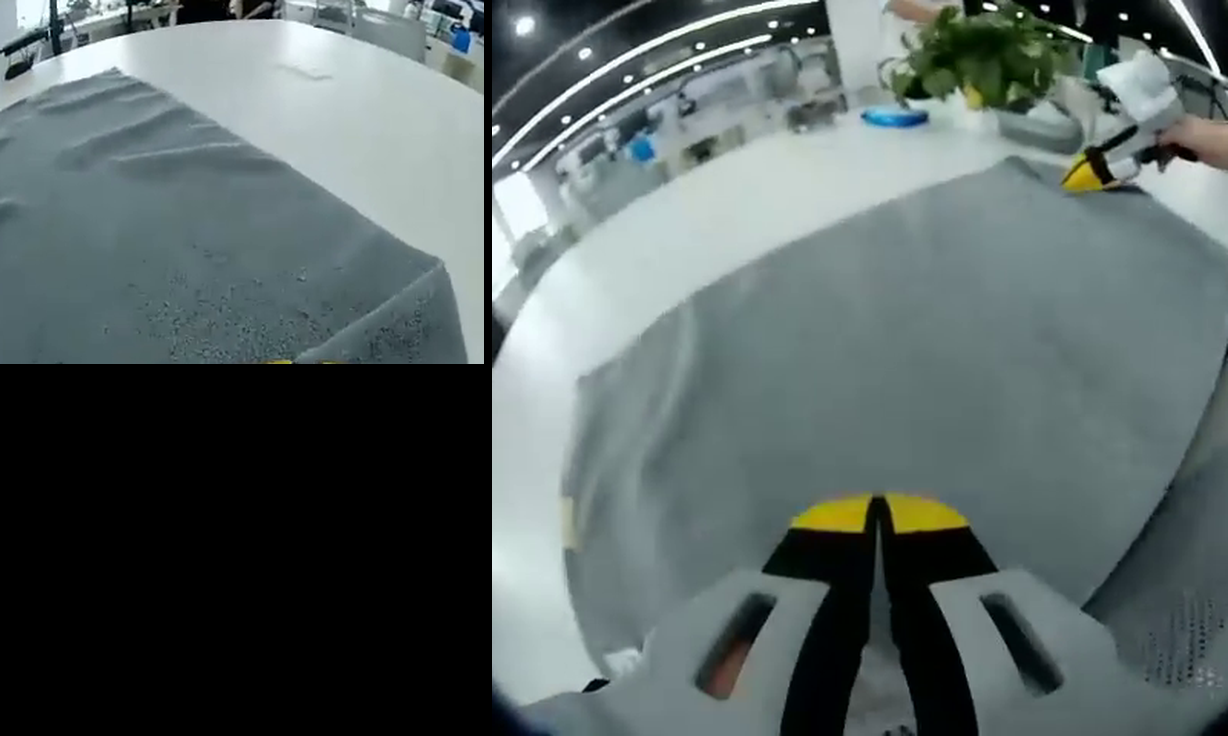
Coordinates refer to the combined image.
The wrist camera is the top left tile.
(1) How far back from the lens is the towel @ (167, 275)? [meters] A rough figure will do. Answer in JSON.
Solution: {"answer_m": 0.15}
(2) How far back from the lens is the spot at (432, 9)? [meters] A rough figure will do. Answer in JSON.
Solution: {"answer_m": 3.76}
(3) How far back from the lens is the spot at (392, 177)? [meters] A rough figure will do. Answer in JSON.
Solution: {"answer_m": 0.24}
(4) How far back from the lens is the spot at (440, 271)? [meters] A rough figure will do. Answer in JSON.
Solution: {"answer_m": 0.15}
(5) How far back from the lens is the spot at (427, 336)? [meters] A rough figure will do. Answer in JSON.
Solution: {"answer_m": 0.11}
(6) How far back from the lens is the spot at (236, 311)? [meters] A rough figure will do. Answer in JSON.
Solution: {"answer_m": 0.14}
